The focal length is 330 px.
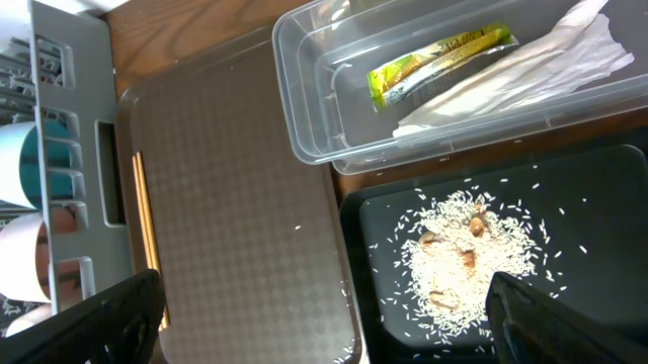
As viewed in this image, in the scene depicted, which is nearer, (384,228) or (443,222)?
(443,222)

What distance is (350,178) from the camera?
354 millimetres

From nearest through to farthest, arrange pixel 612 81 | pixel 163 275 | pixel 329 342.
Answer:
pixel 612 81, pixel 329 342, pixel 163 275

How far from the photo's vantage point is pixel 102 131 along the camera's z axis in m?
0.454

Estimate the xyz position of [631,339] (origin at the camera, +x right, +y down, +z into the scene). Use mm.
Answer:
(253, 129, 266)

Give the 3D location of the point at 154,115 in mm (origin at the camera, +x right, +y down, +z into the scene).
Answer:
(-230, -89, 451)

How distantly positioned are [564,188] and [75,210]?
0.536 metres

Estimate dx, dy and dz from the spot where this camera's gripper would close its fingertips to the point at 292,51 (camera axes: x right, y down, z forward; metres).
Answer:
(-0.025, -0.148, 0.191)

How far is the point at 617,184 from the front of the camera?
27.2 centimetres

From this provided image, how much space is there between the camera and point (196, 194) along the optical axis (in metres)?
0.421

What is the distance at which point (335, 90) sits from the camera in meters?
0.359

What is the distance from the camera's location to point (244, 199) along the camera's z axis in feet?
1.301

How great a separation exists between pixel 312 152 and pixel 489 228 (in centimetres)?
17.9

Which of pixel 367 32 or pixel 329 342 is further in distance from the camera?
pixel 329 342

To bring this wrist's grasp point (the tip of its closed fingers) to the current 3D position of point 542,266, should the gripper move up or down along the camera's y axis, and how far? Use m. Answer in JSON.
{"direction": "down", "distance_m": 0.041}

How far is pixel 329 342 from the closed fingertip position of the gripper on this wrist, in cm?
29.3

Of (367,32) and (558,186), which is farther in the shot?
(367,32)

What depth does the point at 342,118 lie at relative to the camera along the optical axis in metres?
0.356

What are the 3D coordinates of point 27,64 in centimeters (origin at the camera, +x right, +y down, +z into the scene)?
(-41.6, -16.5, 46.2)

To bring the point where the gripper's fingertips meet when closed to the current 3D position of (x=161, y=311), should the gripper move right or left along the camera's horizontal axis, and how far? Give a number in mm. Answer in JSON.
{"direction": "left", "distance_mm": 47}

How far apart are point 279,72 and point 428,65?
0.140m

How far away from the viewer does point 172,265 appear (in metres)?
0.431

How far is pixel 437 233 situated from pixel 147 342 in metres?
0.281

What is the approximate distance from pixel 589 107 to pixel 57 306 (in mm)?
568

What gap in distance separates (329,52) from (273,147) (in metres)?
0.123

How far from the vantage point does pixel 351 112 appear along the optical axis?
1.155 feet

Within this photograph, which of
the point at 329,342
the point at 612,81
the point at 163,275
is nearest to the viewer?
the point at 612,81
